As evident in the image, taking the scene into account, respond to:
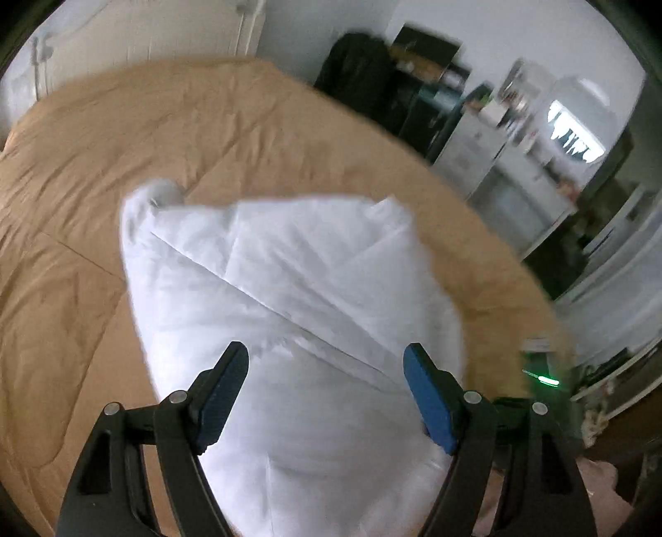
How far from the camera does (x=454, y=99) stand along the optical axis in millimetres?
1188

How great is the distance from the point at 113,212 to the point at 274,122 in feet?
1.566

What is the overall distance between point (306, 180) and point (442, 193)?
38.7cm

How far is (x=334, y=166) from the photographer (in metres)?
0.524

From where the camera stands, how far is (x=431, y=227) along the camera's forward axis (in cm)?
50.3

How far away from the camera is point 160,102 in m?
0.550

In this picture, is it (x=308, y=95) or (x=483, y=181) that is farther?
(x=483, y=181)

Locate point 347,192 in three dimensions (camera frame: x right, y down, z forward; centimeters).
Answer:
(4.0, -17.0, 48.0)

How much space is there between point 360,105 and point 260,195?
4.184ft

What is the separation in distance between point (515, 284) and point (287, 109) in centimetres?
81.9

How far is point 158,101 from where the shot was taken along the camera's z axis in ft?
1.802

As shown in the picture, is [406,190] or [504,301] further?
[406,190]

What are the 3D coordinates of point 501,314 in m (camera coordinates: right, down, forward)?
(0.354, 0.073, 0.427)

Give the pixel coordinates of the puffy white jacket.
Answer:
(290, 298)

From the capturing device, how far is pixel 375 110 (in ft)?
4.226

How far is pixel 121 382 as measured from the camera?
191 mm

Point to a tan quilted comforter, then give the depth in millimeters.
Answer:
[124,174], 353 millimeters

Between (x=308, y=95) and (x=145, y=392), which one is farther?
(x=308, y=95)

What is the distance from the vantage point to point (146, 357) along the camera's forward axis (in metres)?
0.215
